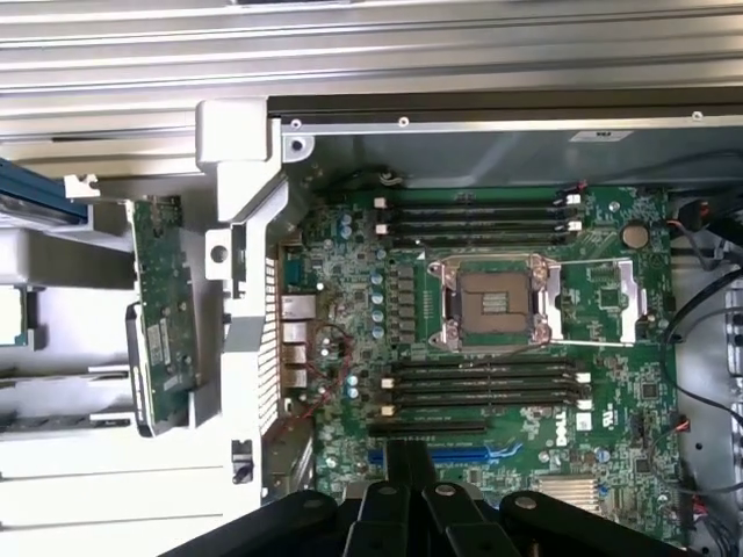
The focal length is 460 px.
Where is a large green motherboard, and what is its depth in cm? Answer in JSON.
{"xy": [493, 318], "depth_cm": 35.7}
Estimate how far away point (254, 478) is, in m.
0.21
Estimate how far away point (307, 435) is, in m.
0.32
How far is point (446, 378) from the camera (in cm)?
35.6
